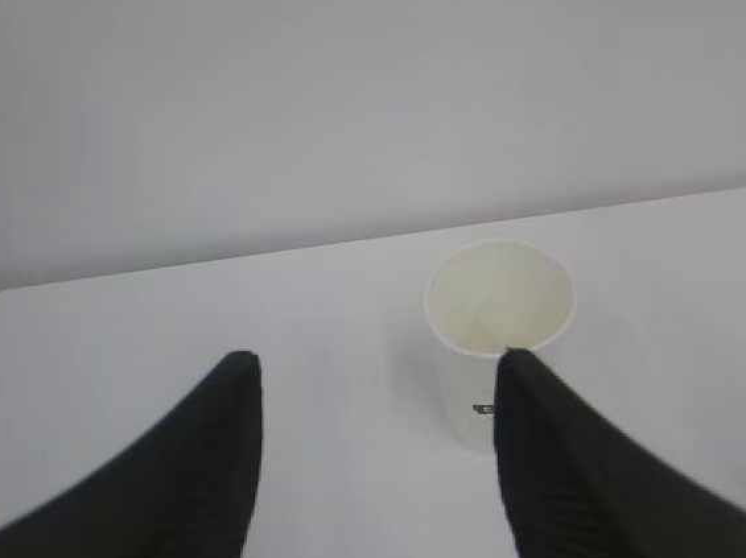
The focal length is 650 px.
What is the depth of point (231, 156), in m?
0.53
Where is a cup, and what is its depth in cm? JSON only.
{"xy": [499, 296], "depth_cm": 41.4}
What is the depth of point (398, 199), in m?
0.59
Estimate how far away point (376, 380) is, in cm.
46.8
